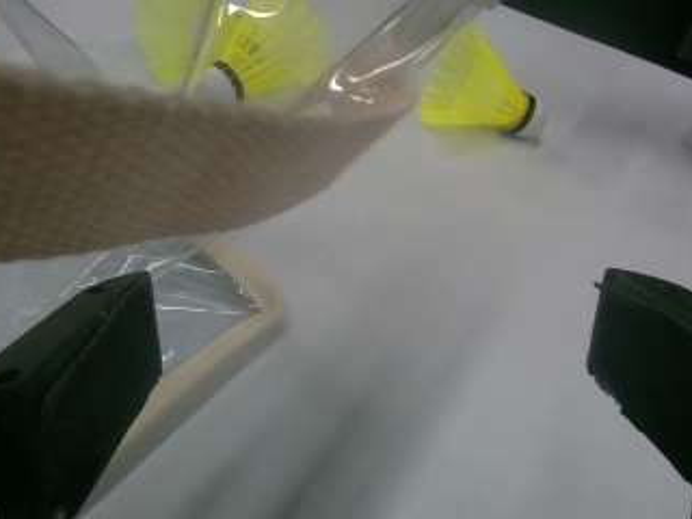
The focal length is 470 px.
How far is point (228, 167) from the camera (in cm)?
5.9
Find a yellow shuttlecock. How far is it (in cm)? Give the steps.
Position in the image: (271, 59)
Edge pixels: (219, 50), (325, 50)
Apparent size = 325 - 219 = 106 px
Actual size: about 6.2 cm
Distance from the camera = focal length * actual size / apparent size = 470 * 6.2 / 106 = 27.5 cm
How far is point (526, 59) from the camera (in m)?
0.425
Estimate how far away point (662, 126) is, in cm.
38.4
